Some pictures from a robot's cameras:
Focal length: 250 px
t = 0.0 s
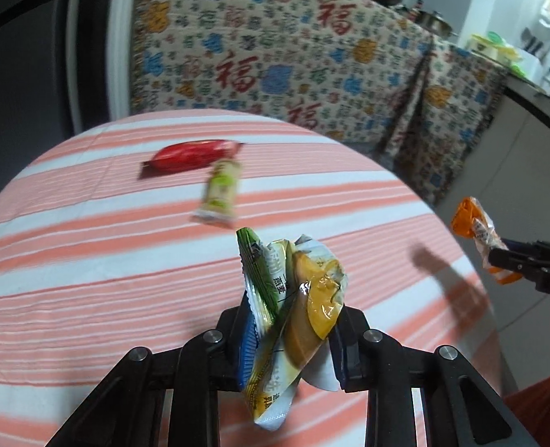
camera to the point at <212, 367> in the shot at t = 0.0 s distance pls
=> 6.7 centimetres
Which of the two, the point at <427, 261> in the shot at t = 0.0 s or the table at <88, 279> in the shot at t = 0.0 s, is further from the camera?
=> the point at <427, 261> in the shot at t = 0.0 s
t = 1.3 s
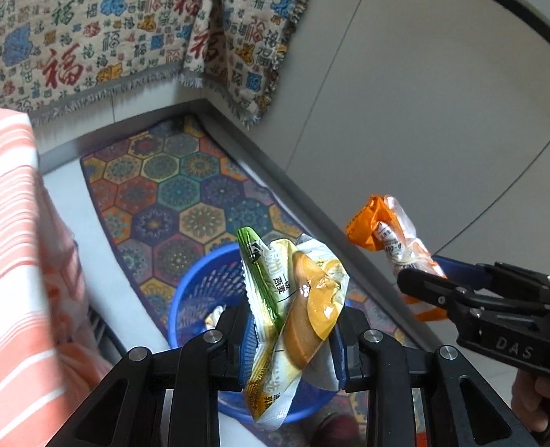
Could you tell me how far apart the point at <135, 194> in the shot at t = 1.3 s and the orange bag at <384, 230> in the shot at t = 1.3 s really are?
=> 68.8 centimetres
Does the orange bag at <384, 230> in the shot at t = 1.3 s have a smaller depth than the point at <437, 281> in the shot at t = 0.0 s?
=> yes
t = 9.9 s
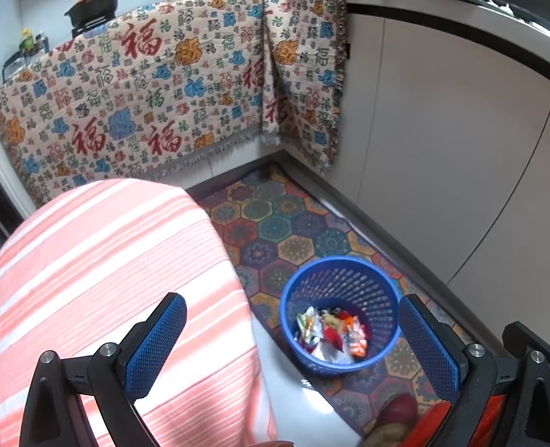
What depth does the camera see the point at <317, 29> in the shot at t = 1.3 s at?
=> 41.8 centimetres
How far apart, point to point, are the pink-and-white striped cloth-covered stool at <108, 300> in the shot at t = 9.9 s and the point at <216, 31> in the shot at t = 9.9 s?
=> 78.9 centimetres
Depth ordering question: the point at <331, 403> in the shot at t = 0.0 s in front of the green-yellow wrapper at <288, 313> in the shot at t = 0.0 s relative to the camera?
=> no
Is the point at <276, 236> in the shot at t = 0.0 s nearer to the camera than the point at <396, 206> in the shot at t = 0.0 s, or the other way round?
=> the point at <276, 236> in the shot at t = 0.0 s
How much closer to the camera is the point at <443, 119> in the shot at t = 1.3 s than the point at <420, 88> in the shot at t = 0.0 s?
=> 39.1 centimetres
